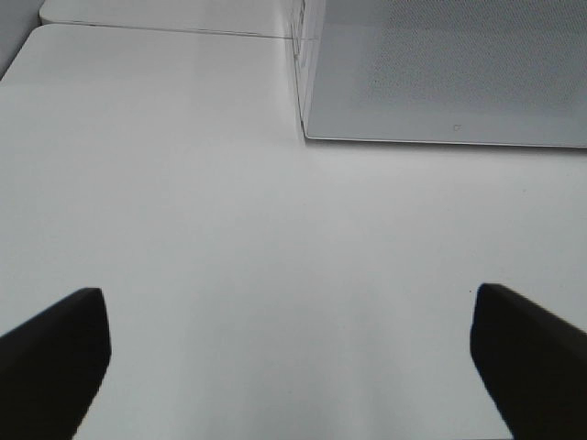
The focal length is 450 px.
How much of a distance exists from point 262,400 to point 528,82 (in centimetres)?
37.9

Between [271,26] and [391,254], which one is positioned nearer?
[391,254]

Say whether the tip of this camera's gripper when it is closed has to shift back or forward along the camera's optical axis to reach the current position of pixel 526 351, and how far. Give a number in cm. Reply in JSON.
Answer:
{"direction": "back", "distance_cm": 2.3}

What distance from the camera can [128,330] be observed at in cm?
33.4

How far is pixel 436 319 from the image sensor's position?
0.363 meters

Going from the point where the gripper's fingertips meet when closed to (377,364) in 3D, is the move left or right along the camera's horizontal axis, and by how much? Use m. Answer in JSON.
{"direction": "right", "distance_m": 0.063}

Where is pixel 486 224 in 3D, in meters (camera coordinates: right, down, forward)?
(0.187, 0.023, 0.437)

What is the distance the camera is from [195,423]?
29.5 centimetres

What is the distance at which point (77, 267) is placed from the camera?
1.205ft

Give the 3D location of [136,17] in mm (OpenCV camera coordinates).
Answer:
(-226, -266, 665)

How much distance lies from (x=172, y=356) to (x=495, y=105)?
1.263ft

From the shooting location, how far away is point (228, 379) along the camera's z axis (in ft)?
1.037

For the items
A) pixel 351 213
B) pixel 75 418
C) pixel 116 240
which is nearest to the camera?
pixel 75 418

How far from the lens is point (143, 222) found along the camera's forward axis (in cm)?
40.4

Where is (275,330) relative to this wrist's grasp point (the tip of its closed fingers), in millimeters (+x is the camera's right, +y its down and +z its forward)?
(-12, 67, 223)

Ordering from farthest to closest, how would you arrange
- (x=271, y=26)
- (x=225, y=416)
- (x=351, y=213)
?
(x=271, y=26) → (x=351, y=213) → (x=225, y=416)

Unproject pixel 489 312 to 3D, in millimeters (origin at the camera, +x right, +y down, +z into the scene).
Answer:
(49, 28, 112)

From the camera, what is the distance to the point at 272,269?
381 mm

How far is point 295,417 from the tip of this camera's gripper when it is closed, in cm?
21.4

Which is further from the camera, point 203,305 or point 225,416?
point 203,305

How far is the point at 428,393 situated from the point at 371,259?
0.380 feet

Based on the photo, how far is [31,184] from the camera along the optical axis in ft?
1.393

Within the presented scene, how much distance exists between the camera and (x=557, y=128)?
19.40 inches

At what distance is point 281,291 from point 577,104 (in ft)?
1.185

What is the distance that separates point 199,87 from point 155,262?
0.263 meters

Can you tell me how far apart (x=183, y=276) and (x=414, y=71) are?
279 mm

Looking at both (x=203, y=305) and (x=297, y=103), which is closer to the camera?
(x=203, y=305)
